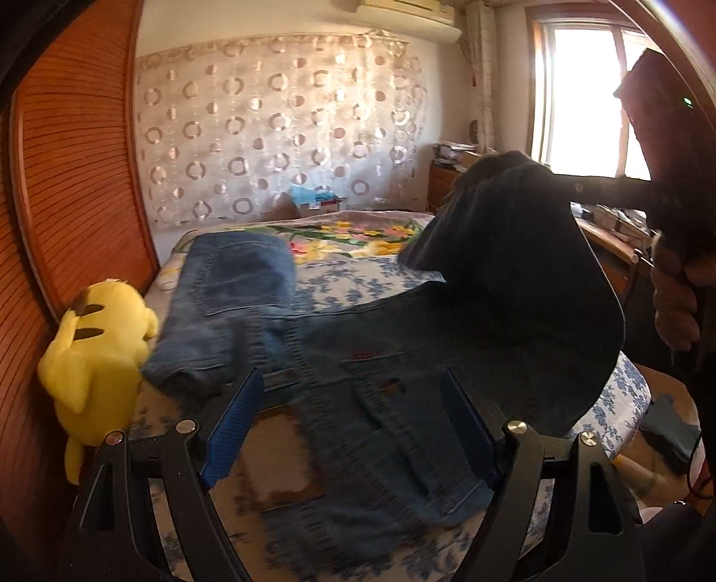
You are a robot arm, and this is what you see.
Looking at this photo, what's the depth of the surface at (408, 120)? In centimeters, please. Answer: 178.7 centimeters.
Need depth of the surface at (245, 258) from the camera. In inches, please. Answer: 14.4 inches.
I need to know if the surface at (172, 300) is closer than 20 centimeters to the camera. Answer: No.
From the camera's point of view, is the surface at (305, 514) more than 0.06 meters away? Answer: Yes.
